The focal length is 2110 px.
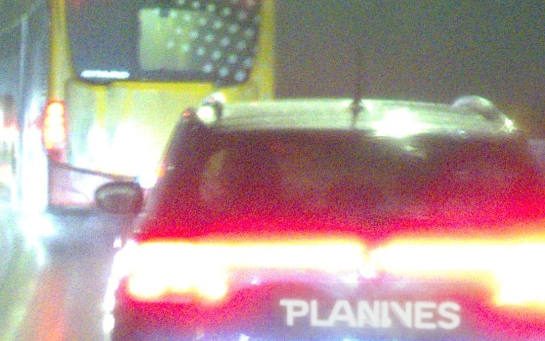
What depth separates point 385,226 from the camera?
637 cm

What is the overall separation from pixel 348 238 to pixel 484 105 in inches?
28.0

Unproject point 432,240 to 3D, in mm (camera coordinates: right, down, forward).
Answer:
(481, 209, 6342)

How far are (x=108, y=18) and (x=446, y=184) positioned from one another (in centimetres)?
1648

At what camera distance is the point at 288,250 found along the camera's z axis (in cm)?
631

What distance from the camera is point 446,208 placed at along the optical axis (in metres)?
6.43

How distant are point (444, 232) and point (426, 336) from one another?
0.32 metres

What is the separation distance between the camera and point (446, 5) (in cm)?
638

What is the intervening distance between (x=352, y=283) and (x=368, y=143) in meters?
0.48

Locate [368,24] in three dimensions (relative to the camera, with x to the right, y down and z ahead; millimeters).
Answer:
(288, -436, 6322)

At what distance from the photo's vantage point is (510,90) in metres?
6.55

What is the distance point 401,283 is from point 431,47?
721mm

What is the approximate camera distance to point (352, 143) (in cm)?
655

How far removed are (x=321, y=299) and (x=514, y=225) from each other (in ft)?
2.04

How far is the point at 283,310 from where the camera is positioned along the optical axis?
632 centimetres

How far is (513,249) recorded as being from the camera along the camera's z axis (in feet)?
20.9

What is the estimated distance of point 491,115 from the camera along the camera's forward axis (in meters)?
6.70

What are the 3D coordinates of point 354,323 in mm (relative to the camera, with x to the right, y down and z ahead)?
(242, 452, 6288)
